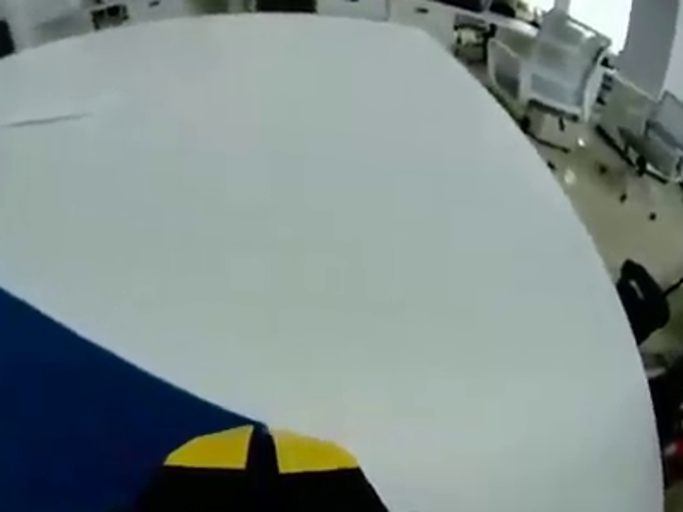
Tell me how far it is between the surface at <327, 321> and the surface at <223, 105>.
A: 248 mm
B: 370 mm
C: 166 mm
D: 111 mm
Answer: A
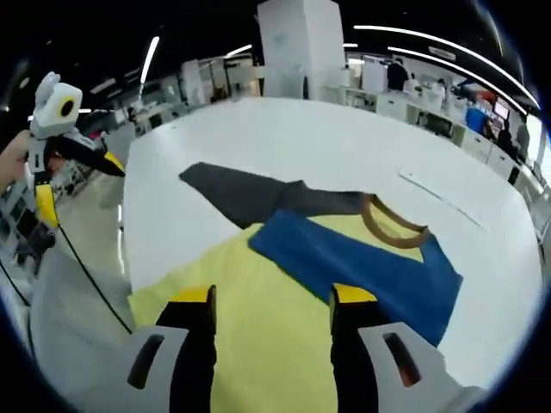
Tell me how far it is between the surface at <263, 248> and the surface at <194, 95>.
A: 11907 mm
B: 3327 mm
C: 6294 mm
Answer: C
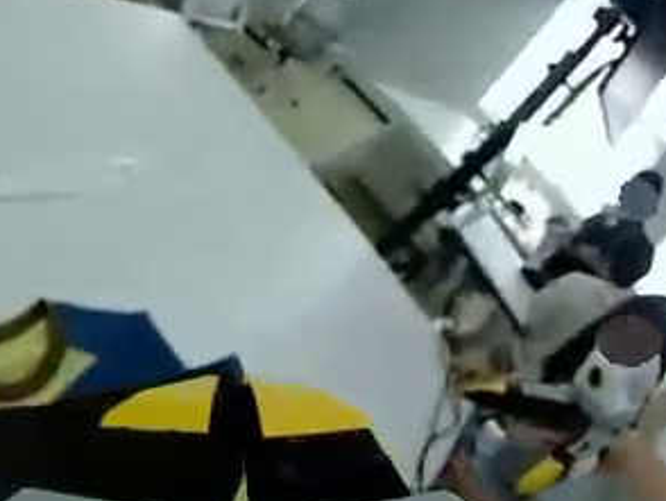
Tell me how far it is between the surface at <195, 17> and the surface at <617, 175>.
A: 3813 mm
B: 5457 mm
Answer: A
